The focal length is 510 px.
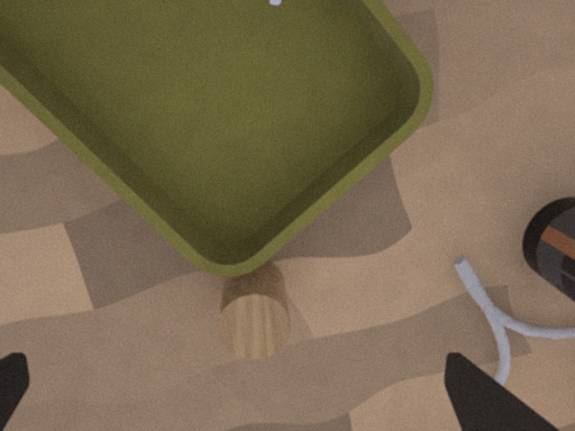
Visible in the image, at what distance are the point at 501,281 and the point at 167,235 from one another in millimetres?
182

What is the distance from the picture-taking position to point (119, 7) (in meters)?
0.23

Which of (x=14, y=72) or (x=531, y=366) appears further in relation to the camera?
(x=531, y=366)

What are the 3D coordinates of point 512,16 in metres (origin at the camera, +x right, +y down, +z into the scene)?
(0.106, -0.094, 0.239)

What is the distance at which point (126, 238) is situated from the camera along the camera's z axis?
0.853 ft

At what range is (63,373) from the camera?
280mm

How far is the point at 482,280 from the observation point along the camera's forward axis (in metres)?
0.28

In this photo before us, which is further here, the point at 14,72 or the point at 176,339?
the point at 176,339

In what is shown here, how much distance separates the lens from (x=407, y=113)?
0.731ft

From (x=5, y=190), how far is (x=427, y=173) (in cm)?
21.1

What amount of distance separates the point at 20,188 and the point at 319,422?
209 mm

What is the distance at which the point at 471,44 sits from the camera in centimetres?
24.2

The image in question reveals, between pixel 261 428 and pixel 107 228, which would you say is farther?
pixel 261 428

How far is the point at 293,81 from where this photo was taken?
23.9 centimetres

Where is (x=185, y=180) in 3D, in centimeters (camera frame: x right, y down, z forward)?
(-5.0, -1.7, 25.0)

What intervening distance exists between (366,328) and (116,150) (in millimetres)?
162

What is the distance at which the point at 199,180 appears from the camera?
25.0 centimetres
